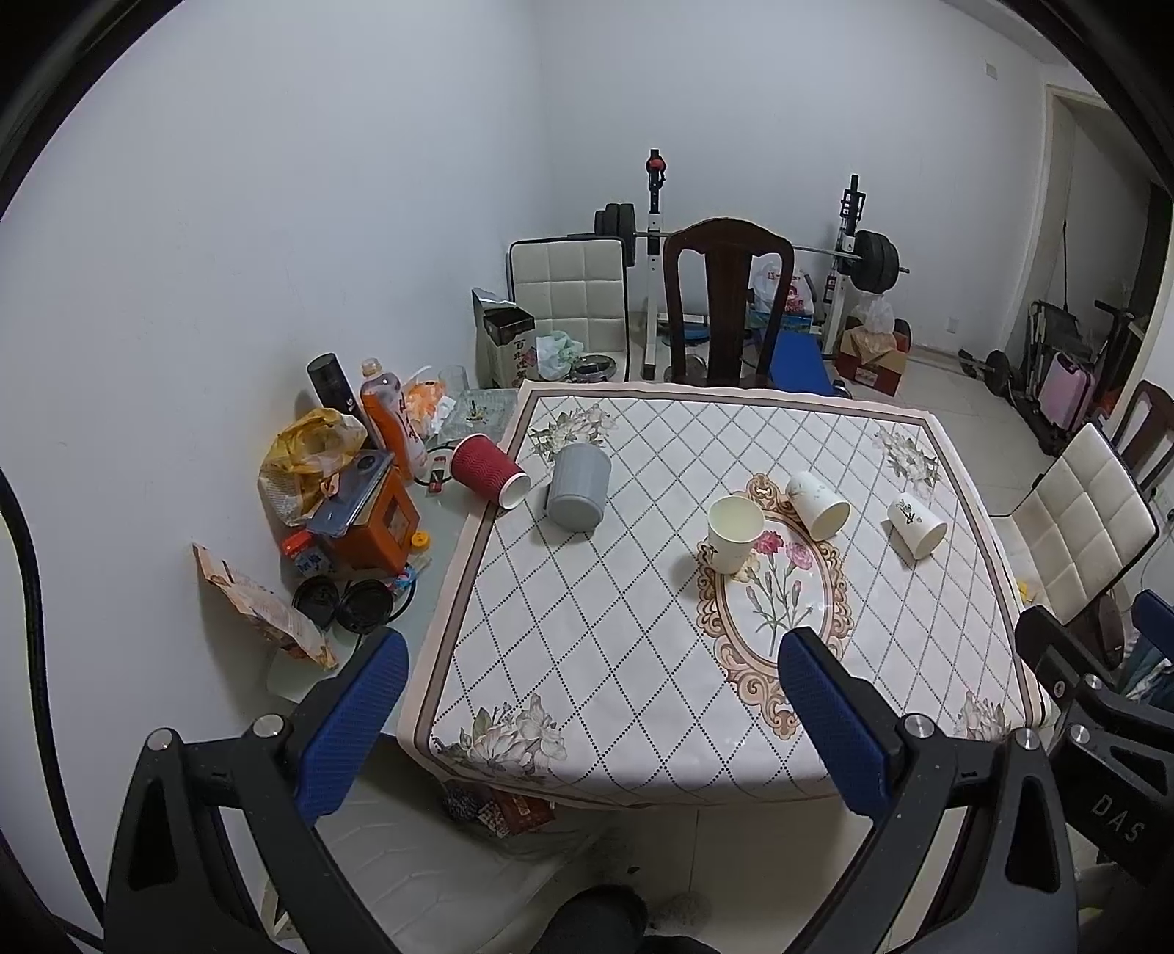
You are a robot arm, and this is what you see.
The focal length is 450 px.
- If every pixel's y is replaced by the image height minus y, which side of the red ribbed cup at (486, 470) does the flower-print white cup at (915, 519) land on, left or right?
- right
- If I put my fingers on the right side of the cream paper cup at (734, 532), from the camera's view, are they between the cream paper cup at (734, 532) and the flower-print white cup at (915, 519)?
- yes
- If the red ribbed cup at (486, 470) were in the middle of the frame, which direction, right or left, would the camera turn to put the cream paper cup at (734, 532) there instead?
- right
